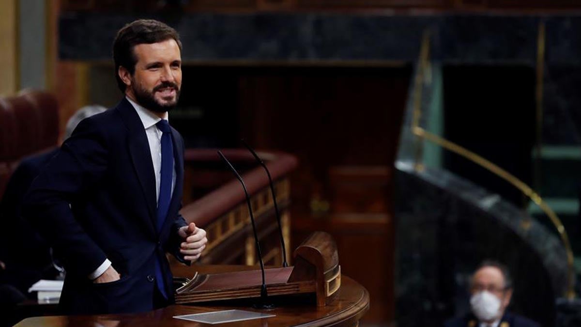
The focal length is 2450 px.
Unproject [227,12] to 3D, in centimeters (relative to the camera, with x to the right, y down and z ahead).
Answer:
(-51, -122, 1967)

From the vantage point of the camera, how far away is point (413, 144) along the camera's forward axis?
632 inches

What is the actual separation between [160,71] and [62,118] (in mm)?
14052

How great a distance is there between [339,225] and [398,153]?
22.0ft

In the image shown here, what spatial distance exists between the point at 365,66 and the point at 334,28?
2529 mm

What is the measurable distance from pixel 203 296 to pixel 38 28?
13.9 metres

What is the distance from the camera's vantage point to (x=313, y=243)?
634 centimetres

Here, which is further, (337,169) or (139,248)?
(337,169)

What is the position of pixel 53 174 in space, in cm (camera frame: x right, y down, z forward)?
(-60, 3, 614)

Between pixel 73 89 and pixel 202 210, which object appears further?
pixel 73 89

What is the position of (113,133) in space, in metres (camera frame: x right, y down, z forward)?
(-0.45, -0.08, 6.25)

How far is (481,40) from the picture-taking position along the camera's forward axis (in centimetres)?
1917

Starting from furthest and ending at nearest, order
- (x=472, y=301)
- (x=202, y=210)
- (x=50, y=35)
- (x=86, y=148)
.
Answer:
1. (x=50, y=35)
2. (x=472, y=301)
3. (x=202, y=210)
4. (x=86, y=148)

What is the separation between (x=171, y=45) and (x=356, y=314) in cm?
85

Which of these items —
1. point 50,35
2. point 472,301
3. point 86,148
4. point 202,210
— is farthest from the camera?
point 50,35

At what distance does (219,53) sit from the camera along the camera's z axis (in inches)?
770

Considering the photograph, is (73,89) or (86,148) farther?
(73,89)

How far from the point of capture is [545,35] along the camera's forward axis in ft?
62.6

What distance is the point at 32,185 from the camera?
6141 millimetres

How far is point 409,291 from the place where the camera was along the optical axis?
15.0 m

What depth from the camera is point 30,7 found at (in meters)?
20.0

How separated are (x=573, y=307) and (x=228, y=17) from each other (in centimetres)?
657

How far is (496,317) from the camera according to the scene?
1312 centimetres
